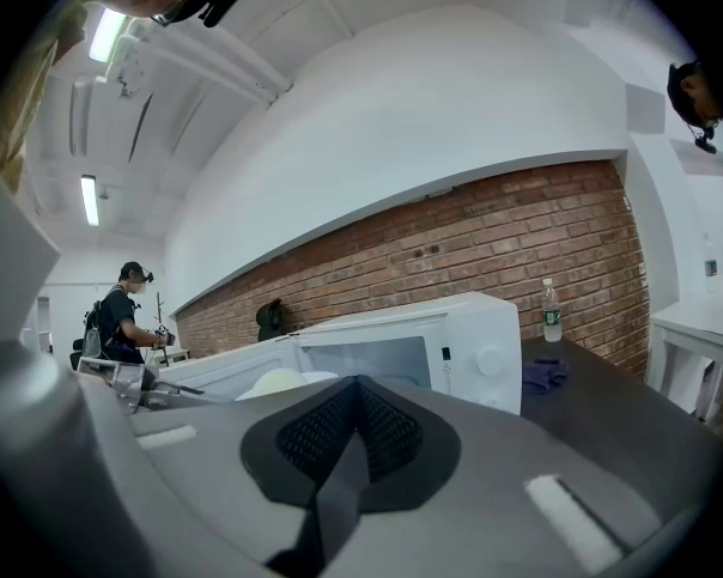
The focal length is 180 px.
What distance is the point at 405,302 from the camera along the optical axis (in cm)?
79.1

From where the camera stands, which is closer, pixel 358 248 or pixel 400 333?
pixel 400 333

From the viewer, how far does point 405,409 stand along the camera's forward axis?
69mm

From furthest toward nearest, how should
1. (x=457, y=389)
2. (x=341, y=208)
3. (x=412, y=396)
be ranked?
(x=341, y=208), (x=457, y=389), (x=412, y=396)

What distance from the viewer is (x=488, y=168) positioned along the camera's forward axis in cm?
51.9

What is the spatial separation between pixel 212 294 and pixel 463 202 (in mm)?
2373

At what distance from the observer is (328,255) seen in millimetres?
963

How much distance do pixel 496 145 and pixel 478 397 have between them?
82.3 cm

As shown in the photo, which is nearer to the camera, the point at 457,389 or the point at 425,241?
the point at 457,389

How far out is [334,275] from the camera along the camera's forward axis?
0.951 metres

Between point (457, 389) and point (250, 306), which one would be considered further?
point (250, 306)

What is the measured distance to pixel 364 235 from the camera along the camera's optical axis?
0.867 metres

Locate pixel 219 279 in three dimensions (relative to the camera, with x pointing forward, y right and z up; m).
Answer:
(1.316, -1.215, 0.082)

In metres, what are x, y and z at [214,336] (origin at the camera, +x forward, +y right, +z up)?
(1.717, -1.694, -0.554)

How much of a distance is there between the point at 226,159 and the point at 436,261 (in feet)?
6.950

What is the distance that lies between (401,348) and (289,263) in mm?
870

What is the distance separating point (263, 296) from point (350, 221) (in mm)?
855

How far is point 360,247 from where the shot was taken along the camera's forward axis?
2.877 feet

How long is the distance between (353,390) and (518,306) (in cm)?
80.0

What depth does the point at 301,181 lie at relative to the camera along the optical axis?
2.856ft

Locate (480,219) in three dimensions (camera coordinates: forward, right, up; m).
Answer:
(0.642, 0.492, 0.287)

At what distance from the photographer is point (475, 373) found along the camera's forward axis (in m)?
0.225

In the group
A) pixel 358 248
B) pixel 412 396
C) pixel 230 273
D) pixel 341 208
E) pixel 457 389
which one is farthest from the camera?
pixel 230 273
